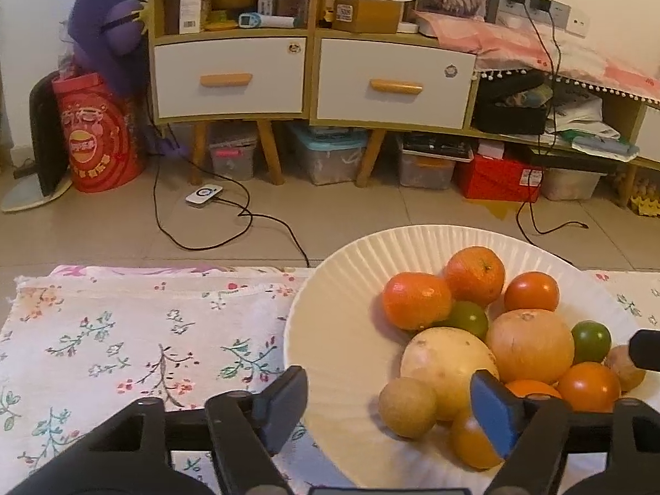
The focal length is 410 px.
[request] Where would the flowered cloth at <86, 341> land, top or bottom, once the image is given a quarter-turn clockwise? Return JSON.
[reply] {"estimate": "top"}
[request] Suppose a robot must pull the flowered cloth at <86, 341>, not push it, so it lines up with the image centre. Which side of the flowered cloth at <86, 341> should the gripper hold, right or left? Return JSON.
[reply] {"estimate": "right"}
